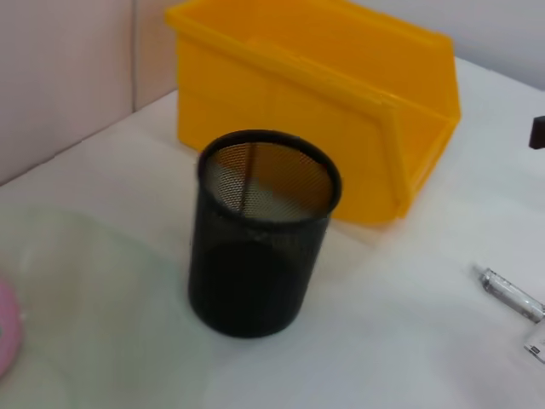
Query: Longest visible extent of the pen holder (centimeters)? Return JSON.
Result: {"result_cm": 12.9}
Query: Tell me the distance from the camera to the trash can. (Unit: centimeters) Return JSON.
Result: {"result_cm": 29.9}
Query: How wide should I open the fingers to get around the pen holder (centimeters)? Return JSON.
Result: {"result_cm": 7.5}
Query: Depth estimate for the pen holder, please. (Unit: centimeters) Return JSON.
Result: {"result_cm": 27.8}
Query: Give me the direct distance from the trash can seen at (251,285) to the pen holder seen at (256,247). (Unit: centimeters) Return JSON.
Result: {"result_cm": 3.2}
